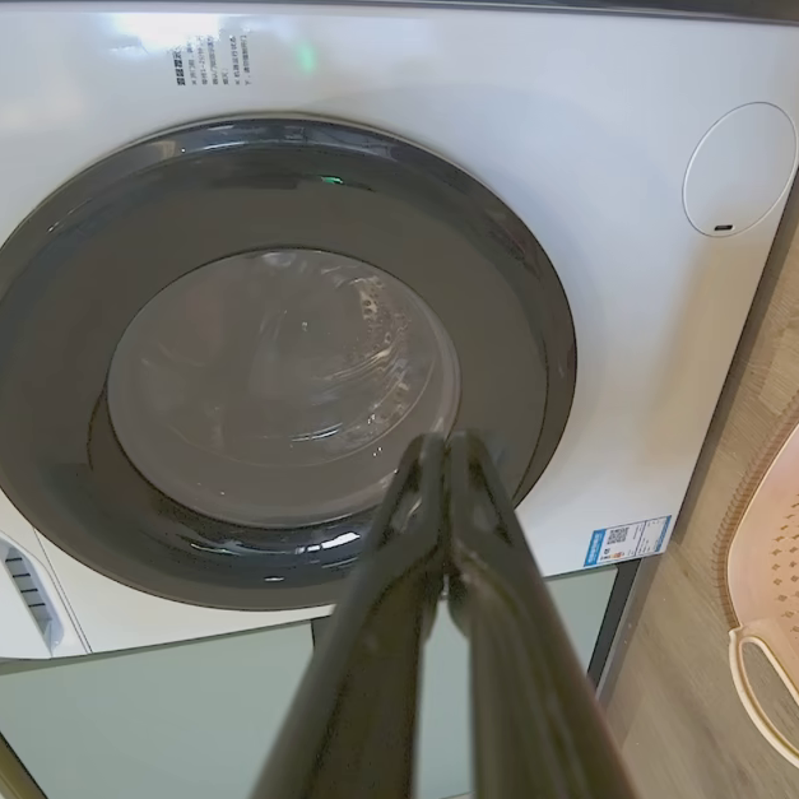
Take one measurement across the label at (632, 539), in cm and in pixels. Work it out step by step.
Actual size ≈ 10.7 cm
Edges: (587, 549), (667, 533)
Apparent size = √((667 - 587)² + (549 - 533)²) = 82 px
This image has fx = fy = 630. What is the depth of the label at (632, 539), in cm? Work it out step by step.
Distance from the camera = focal length × actual size / apparent size = 630 × 10.7 / 82 = 82.2 cm
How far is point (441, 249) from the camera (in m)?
0.476
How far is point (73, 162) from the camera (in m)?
0.419
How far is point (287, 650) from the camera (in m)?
0.733
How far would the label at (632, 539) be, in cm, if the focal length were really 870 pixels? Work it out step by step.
Distance from the camera = focal length × actual size / apparent size = 870 × 10.7 / 82 = 113.5 cm
